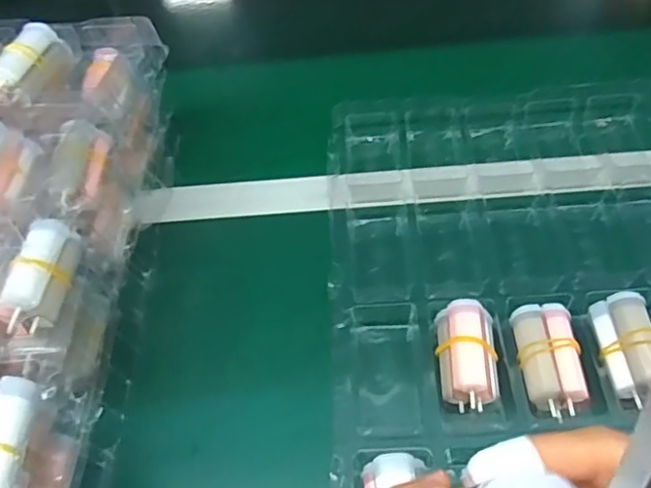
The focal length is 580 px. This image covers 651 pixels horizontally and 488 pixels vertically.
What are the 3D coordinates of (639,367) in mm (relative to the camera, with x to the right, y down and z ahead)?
(187, 73, 337)

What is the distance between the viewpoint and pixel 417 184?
461mm

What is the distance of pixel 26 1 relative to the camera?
3.669 feet

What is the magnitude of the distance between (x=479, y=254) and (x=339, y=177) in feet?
0.423

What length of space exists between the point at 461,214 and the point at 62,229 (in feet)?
0.931

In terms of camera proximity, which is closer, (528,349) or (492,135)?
(528,349)

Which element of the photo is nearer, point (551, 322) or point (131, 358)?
point (551, 322)

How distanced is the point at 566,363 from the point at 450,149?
226 mm

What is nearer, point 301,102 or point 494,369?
point 494,369

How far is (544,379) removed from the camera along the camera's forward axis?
338mm

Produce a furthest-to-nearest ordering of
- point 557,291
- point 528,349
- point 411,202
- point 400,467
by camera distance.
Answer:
1. point 411,202
2. point 557,291
3. point 528,349
4. point 400,467

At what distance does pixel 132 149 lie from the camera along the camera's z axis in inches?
18.52

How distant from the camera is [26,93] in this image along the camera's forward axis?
41.6 centimetres

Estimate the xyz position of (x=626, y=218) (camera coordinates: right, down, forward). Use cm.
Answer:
(22.8, -2.0, 43.0)

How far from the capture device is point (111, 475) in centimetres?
36.1

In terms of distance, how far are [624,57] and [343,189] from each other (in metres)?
0.677

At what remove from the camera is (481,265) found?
43.0 centimetres

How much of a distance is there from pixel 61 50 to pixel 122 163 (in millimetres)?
94

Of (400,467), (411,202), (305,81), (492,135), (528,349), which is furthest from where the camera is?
(305,81)

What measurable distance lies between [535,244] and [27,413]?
35.0 centimetres

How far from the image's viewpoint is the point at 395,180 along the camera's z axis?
18.16 inches

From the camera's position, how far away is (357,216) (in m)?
0.457

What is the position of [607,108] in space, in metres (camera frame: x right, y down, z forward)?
(0.251, -0.120, 0.506)
